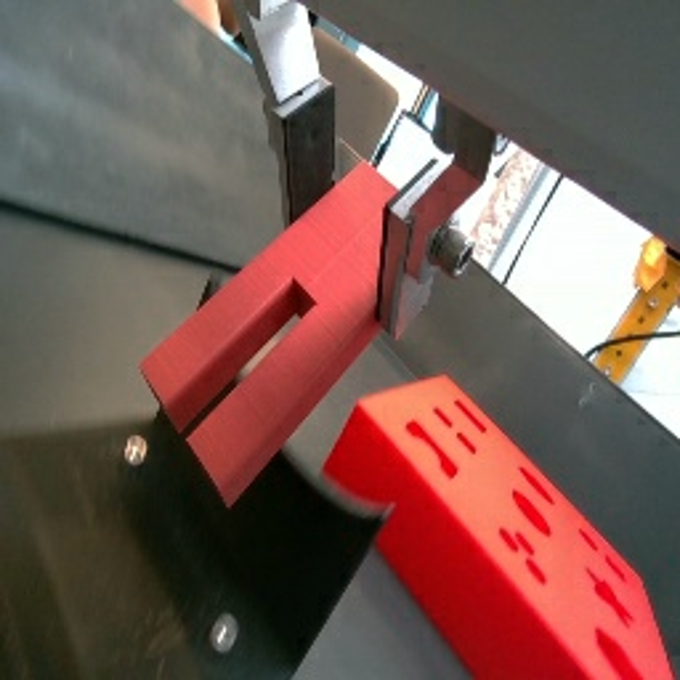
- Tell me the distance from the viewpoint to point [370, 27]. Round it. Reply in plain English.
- About 7 cm.
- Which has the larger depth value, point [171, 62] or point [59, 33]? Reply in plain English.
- Point [171, 62] is further away.
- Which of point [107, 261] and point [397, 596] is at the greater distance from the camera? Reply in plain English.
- That's point [107, 261].
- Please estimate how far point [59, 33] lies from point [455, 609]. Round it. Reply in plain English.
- Close to 42 cm.
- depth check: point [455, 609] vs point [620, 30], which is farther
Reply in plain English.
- Probably point [455, 609].
